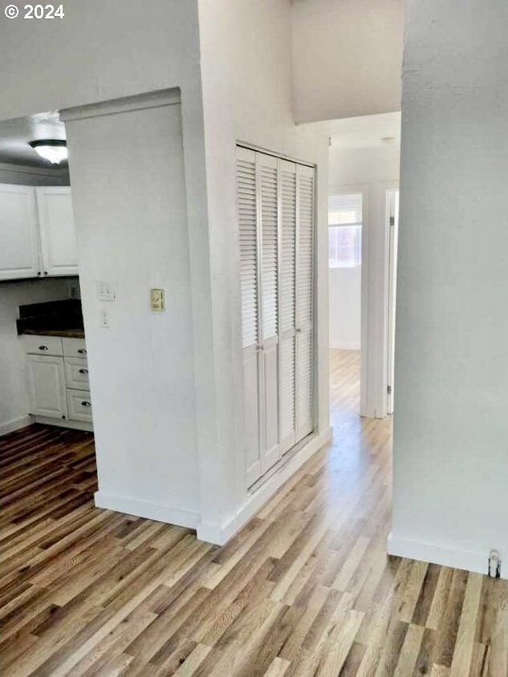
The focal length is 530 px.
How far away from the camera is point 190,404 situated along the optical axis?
9.06 ft

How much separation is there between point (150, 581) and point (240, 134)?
7.25 feet

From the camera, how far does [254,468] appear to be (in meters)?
3.13

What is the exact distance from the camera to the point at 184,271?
2.64 metres

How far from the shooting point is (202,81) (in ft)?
7.74

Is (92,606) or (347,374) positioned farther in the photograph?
(347,374)

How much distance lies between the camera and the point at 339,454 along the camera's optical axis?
3875 mm

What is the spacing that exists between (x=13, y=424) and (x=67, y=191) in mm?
2022

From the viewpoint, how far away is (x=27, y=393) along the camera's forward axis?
4605 mm

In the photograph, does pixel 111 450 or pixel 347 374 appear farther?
pixel 347 374

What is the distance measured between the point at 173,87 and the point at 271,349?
1.55 m

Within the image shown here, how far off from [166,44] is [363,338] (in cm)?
290

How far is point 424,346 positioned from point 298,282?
1310mm

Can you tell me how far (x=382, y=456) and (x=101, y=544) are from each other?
2032mm

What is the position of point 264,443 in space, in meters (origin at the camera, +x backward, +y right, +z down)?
(-3.24, 0.06, 0.65)

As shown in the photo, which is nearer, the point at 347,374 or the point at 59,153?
the point at 59,153

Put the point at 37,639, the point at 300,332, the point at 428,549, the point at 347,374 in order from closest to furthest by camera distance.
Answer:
the point at 37,639, the point at 428,549, the point at 300,332, the point at 347,374

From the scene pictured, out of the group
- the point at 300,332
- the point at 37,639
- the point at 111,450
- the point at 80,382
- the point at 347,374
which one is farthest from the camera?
the point at 347,374

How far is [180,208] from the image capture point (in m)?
2.59

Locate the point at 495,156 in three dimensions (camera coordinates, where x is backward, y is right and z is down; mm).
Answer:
(-2160, 985, -741)

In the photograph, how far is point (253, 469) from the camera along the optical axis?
10.2ft

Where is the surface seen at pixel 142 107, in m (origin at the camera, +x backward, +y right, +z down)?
(-2.60, -0.55, -1.13)

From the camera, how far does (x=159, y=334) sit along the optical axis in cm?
279
